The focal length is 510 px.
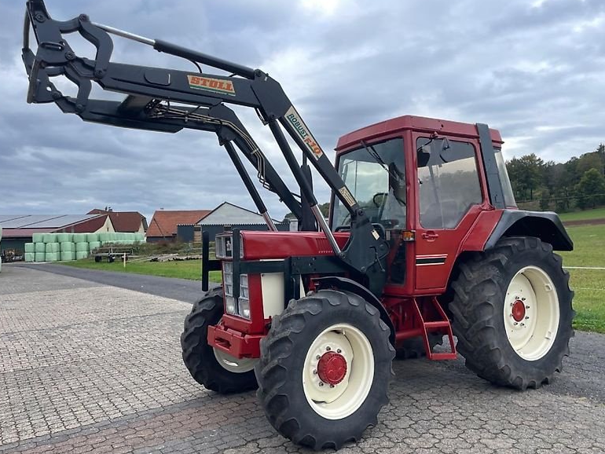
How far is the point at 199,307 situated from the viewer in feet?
16.5

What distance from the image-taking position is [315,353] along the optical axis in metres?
3.90

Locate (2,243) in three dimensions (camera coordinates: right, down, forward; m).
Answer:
(-31.93, 1.80, 54.28)

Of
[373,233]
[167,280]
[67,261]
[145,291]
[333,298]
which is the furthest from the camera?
[67,261]

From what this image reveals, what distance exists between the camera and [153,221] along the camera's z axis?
70.2 meters

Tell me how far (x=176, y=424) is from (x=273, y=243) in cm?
178

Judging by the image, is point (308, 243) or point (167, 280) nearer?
point (308, 243)

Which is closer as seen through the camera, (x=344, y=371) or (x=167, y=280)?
(x=344, y=371)

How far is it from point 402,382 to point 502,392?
96 centimetres

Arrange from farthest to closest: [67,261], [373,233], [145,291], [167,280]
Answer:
[67,261]
[167,280]
[145,291]
[373,233]

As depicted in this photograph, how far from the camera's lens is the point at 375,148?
17.0 feet

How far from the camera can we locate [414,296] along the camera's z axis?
4.76 meters

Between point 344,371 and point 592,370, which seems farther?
point 592,370

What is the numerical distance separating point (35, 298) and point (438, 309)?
46.8 ft

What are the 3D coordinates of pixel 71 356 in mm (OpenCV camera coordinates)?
(-3351, 1883, 7385)

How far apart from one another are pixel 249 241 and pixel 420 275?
1.63m

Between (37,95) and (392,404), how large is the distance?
3.80 metres

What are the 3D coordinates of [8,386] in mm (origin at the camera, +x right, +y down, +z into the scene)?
(-3475, 1879, 6026)

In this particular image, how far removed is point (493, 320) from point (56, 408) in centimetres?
432

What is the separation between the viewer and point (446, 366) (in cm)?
575

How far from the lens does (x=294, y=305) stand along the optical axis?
3.83 meters

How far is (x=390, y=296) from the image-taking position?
4924 mm

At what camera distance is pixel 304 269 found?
4.39 m
